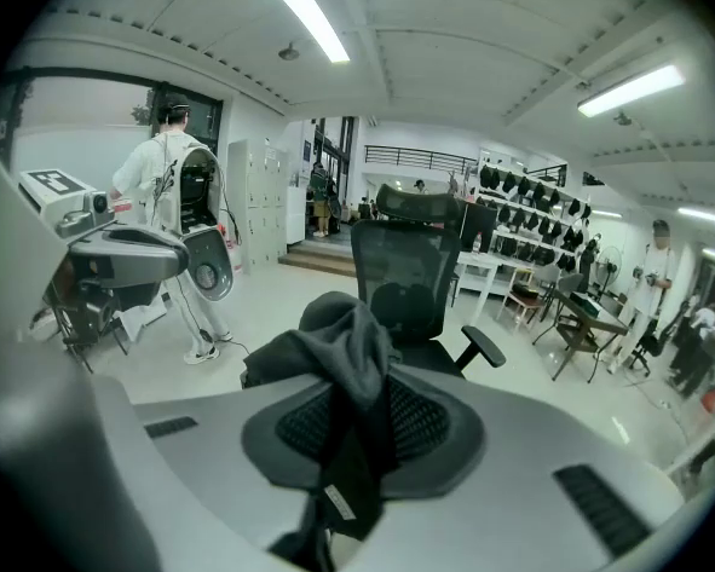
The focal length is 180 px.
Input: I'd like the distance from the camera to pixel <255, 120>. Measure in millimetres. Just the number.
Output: 1986
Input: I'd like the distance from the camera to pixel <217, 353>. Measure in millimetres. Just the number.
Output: 1136
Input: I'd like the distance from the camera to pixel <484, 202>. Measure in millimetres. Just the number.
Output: 1889
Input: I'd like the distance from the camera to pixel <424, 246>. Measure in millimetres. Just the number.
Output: 788
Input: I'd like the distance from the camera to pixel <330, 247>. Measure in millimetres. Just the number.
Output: 3354
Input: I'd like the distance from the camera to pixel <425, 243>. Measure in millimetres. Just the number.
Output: 786
